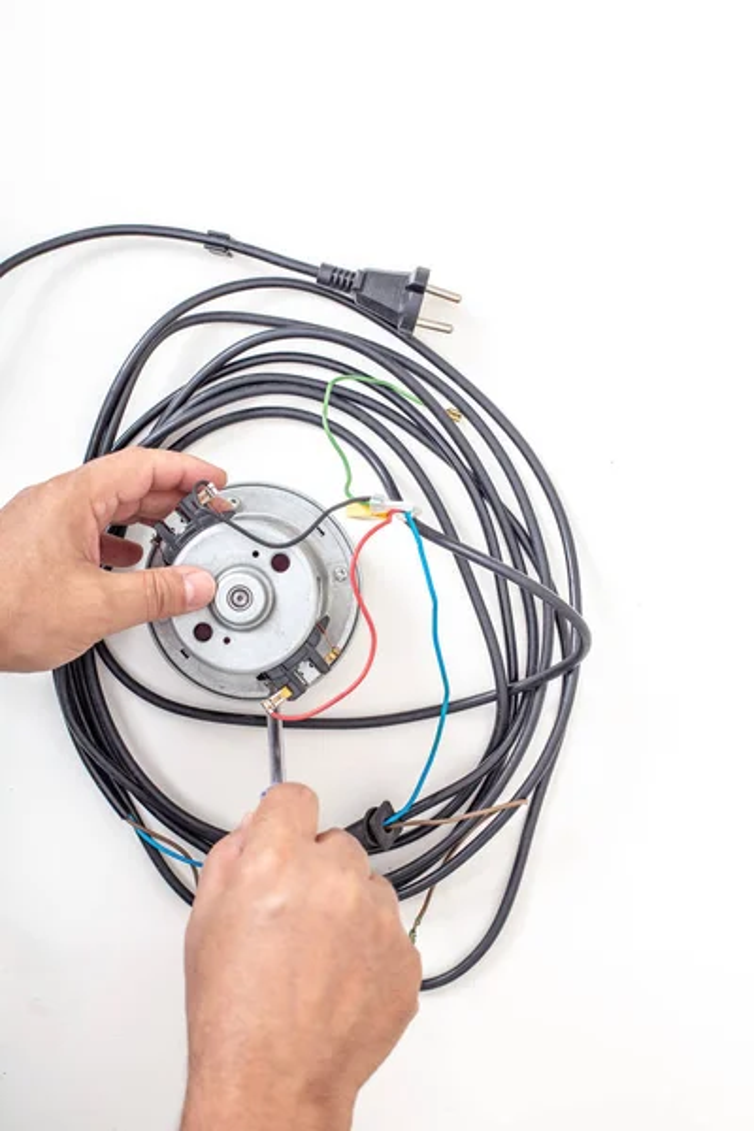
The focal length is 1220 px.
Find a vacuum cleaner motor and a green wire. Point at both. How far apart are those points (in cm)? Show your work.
Vacuum cleaner motor: pixel (257, 590), depth ≈ 67.4 cm
Green wire: pixel (327, 415), depth ≈ 71.6 cm
Difference across the image ≈ 10.9 cm
Depth difference = 71.6 − 67.4 = 4.2 cm
Distance = √(difference across the image² + depth difference²) = √(10.9² + 4.2²) = 11.7 cm
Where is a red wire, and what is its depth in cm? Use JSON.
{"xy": [368, 624], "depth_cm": 72.1}
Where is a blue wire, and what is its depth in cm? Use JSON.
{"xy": [442, 670], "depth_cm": 71.8}
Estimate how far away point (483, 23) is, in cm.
71.6
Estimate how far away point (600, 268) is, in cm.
72.4
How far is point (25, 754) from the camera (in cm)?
74.7
